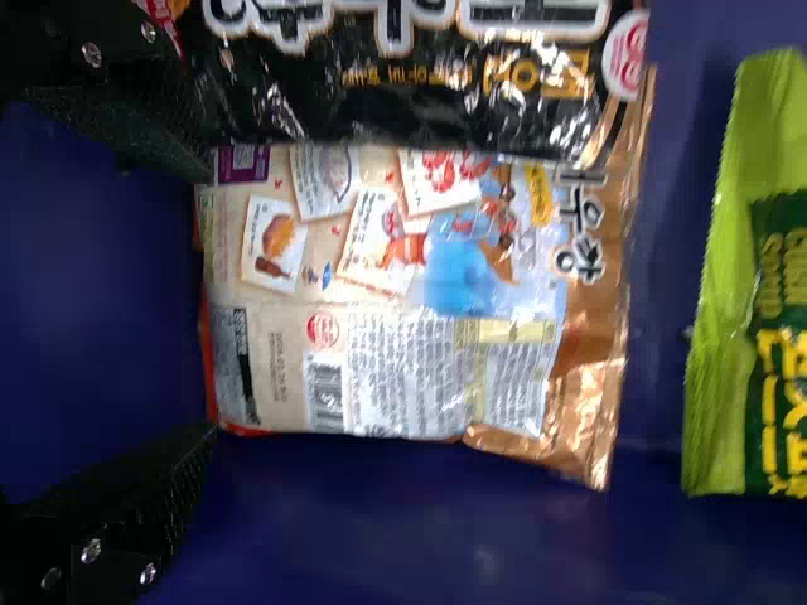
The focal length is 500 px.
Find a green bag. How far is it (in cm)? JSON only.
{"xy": [757, 354], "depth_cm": 17.5}
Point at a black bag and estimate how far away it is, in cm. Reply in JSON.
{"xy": [404, 76], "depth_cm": 16.7}
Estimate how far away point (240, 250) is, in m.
0.233
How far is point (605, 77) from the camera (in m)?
0.163
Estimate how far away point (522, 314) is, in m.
0.199
